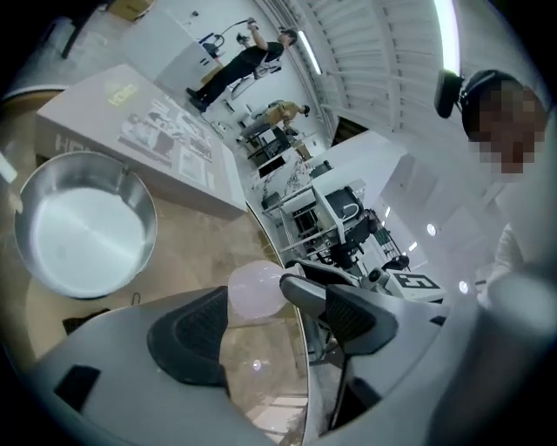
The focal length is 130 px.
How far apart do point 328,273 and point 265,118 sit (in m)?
3.014

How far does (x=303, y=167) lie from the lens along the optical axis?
175.9 cm

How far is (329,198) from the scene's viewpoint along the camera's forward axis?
2.011 m

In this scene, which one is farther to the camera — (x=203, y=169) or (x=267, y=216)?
(x=267, y=216)

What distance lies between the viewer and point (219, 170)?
0.203 m

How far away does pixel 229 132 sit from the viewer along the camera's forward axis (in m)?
2.179

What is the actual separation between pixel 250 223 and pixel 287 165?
1.584 metres

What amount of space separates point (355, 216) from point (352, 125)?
112.21 inches

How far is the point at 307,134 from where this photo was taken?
449.9cm

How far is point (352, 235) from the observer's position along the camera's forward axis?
5.771 feet

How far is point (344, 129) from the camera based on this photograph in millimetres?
3178

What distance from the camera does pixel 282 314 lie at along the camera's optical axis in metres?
0.297

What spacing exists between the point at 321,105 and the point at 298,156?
12.003ft

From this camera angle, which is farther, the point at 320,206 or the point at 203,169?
the point at 320,206

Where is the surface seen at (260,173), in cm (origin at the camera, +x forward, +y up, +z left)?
(193.5, 75.9, 28.0)

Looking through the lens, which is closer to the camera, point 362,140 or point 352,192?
point 352,192

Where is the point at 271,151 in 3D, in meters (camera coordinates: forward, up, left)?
(2.893, 1.712, 0.166)
